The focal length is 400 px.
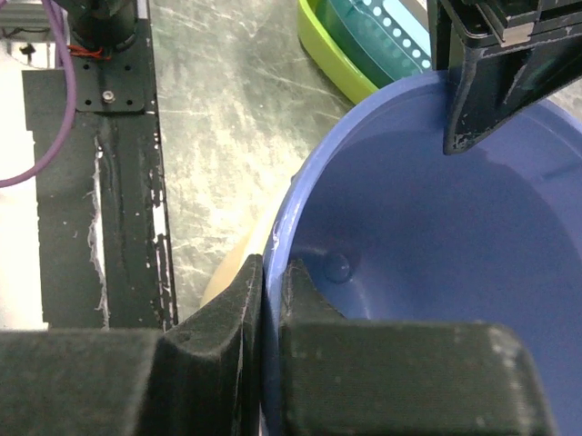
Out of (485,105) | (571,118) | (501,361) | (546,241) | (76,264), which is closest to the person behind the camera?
(501,361)

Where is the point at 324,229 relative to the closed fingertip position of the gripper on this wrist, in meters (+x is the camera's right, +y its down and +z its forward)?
(0.025, -0.011, 0.096)

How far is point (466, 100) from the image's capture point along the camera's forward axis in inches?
6.89

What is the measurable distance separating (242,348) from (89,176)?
1.267 feet

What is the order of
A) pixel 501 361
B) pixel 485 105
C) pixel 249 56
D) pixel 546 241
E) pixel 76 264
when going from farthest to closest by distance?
pixel 249 56 > pixel 76 264 > pixel 546 241 > pixel 485 105 > pixel 501 361

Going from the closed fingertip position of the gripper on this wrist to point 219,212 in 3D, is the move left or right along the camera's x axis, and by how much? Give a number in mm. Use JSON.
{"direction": "left", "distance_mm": 74}

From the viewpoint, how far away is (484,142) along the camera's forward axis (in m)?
0.221

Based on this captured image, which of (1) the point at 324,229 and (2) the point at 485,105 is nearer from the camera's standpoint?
(2) the point at 485,105

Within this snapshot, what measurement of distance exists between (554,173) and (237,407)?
0.233 meters

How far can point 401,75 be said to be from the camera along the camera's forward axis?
398 millimetres

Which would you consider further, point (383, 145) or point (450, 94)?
point (383, 145)

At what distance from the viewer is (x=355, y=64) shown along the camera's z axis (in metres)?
0.424

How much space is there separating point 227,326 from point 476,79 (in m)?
0.148

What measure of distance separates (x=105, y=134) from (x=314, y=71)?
26.1cm

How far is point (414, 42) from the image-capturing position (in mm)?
391

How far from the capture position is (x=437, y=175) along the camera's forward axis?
23.6 cm

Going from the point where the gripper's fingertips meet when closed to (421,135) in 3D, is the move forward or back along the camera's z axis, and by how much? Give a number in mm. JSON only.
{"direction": "forward", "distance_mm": 61}

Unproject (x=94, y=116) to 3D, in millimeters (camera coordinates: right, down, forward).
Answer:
(-206, -106, 412)

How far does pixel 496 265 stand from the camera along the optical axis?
0.821 ft

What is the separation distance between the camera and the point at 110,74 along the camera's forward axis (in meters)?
0.420

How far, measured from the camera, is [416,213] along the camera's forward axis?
0.252 meters

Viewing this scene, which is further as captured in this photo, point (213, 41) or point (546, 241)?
point (213, 41)

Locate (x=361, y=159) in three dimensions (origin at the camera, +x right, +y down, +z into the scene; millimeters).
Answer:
(38, -32, 214)

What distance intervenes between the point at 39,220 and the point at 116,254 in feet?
0.256

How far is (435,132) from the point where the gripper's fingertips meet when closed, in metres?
0.121

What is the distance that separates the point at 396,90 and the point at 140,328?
337mm

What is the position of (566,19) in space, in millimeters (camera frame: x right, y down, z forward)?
(96, -69, 135)
